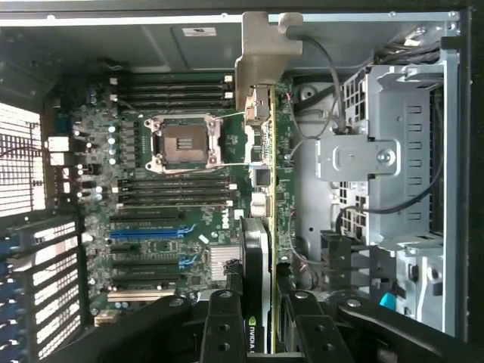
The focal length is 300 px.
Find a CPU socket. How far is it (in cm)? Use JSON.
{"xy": [184, 139], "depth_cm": 38.7}
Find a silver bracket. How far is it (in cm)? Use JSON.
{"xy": [346, 158], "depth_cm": 31.5}
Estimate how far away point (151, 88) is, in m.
0.38
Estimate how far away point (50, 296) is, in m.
0.32
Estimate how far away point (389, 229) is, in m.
0.32
